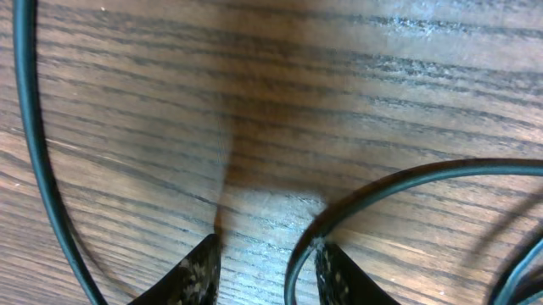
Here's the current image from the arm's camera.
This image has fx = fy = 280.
- How far off is the spot at pixel (x=117, y=214) from whoever took this picture? Reply in plain English.
- Close to 10 centimetres.
- What is the true 3D distance from the spot at pixel (x=58, y=71) to the spot at pixel (x=117, y=214)? Reply in plain English.
- I'd say 5 centimetres.
- closer to camera: the spot at pixel (x=226, y=199) or the spot at pixel (x=456, y=76)? Reply in plain English.
- The spot at pixel (x=456, y=76), I think.
- Compute the norm of the vector from the spot at pixel (x=226, y=199) to the spot at pixel (x=66, y=91). Reply in plain English.
- 6 centimetres
- Tell me the distance from the viewpoint to the spot at pixel (x=484, y=133). Reply in plain English.
- Roughly 8 centimetres.
